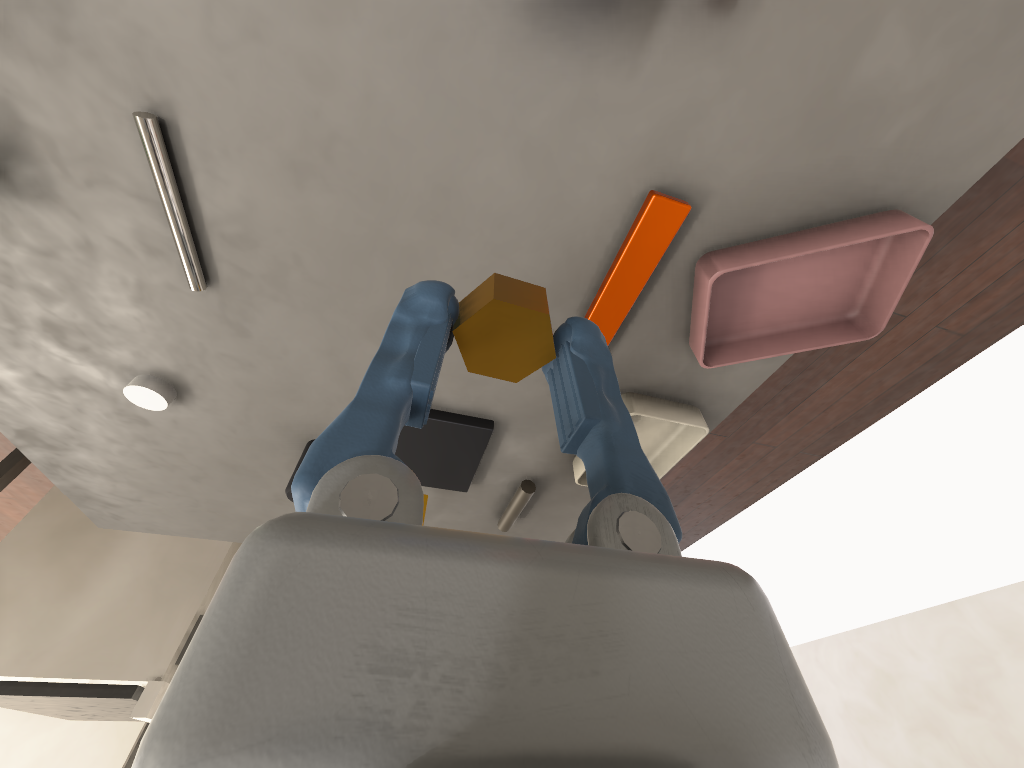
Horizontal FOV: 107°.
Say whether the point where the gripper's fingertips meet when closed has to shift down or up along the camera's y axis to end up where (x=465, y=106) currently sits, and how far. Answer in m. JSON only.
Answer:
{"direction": "up", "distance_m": 0.136}

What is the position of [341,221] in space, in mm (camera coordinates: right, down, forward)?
(-113, -108, 253)

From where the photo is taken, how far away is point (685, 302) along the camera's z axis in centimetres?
29.8

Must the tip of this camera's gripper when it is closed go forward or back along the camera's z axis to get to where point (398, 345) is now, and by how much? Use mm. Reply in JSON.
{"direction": "back", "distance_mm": 28}

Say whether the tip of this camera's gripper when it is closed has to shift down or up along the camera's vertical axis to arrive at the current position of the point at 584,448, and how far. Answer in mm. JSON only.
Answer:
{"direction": "down", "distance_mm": 34}

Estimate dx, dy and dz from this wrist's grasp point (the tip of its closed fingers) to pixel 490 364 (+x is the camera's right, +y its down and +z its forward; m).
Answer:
(-0.004, 0.011, -0.005)

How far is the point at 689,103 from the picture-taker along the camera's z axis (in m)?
0.209

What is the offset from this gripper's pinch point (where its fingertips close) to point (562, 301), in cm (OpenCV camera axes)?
(4.2, -4.7, 17.5)

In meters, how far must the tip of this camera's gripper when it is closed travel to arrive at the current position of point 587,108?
0.168

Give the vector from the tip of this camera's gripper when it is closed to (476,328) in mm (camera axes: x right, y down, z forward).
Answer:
(-7, 1, -14)

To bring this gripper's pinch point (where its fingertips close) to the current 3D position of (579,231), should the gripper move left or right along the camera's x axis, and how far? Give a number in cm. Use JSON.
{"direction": "right", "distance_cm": 4.9}

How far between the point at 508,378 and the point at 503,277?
0.031 meters

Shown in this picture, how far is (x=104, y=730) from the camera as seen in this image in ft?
8.448

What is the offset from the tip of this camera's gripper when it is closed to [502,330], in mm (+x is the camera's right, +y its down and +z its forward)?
(0, 2, -14)

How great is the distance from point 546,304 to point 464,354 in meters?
0.028

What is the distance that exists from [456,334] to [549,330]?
2.7 cm

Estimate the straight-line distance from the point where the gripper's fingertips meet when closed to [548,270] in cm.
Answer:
17.2

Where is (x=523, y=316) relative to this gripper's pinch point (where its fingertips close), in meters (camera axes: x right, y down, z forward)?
(0.006, -0.002, -0.017)

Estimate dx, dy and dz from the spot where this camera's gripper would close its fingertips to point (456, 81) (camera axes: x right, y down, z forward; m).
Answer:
(-0.027, -0.144, 0.080)

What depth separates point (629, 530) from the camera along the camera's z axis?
0.073 metres
